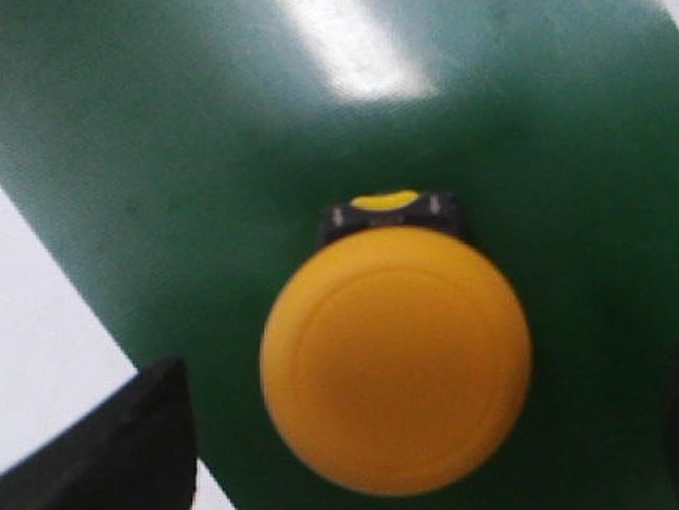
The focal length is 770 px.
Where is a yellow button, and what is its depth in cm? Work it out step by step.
Pixel: (396, 346)
Endpoints: (260, 361), (529, 361)
Apparent size = 529 - 260 = 269 px
Physical size ~ 4.4 cm
Depth = focal length * physical size / apparent size = 770 * 4.4 / 269 = 12.6 cm
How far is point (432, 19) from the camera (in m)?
0.178
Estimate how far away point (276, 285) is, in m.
0.182
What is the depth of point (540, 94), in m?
0.180
